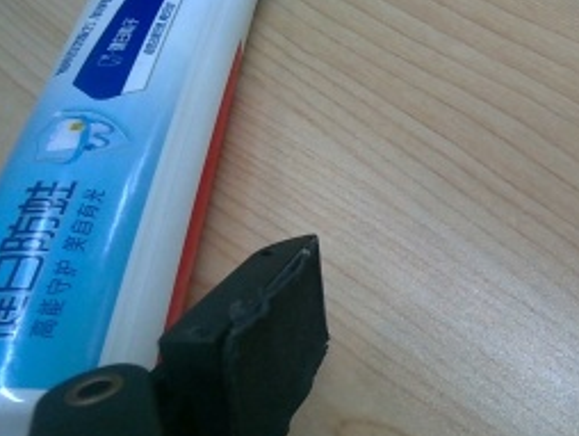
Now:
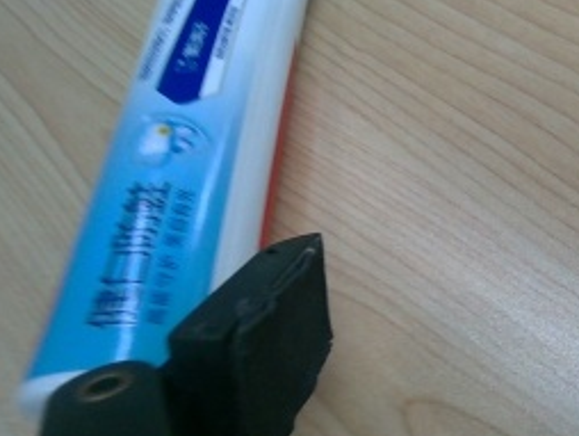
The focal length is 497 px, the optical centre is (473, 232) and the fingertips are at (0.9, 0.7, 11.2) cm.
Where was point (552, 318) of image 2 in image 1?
[501, 330]
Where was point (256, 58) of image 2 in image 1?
[192, 55]
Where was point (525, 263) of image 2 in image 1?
[474, 273]
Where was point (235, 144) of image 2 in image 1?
[161, 144]
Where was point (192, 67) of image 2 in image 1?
[117, 62]
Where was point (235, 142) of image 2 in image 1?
[161, 142]
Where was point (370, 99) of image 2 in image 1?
[318, 103]
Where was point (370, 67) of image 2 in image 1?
[319, 71]
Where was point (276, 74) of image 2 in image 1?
[215, 73]
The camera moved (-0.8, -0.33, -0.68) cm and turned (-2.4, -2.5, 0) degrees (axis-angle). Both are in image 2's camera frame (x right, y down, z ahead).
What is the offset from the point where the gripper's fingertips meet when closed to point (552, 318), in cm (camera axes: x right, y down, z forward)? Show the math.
In image 1: (501, 330)
Lens distortion: small
Without the rotation = (501, 330) rotated by (2.4, 2.5, 0) degrees = (523, 309)
Disparity in x = 523 - 552 = -29 px
Pixels from centre = 523 - 473 = 50 px
Depth = (focal length * move right - pixels from centre * move ahead) / disparity = (497 * (-0.8) - 50 * (-0.68)) / (-29) = (-397.6 - (-34)) / (-29) = -363.6 / (-29) = 12.5 cm
Right of the camera = (x - centre x) * depth / focal length = (552 - 473) * 12.5 / 497 = 2.0 cm
Down from the camera = (y - centre y) * depth / focal length = (318 - 232) * 12.5 / 497 = 2.2 cm
From the fingertips = (right, down, depth) - fingertips = (2.0, 2.2, 12.5) - (0.9, 0.7, 11.2) = (1.1, 1.5, 1.3) cm
Between the fingers? no
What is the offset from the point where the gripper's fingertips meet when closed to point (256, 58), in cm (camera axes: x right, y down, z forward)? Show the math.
In image 1: (192, 55)
Lens distortion: small
Without the rotation = (192, 55) rotated by (2.4, 2.5, 0) degrees = (216, 36)
Disparity in x = 216 - 256 = -40 px
Pixels from centre = 216 - 473 = -257 px
Depth = (focal length * move right - pixels from centre * move ahead) / disparity = (497 * (-0.8) - (-257) * (-0.68)) / (-40) = (-397.6 - 174.76) / (-40) = -572.36 / (-40) = 14.3 cm
Right of the camera = (x - centre x) * depth / focal length = (256 - 473) * 14.3 / 497 = -6.2 cm
Down from the camera = (y - centre y) * depth / focal length = (58 - 232) * 14.3 / 497 = -5.0 cm
From the fingertips = (right, down, depth) - fingertips = (-6.2, -5.0, 14.3) - (0.9, 0.7, 11.2) = (-7.1, -5.7, 3.1) cm
Between the fingers? no
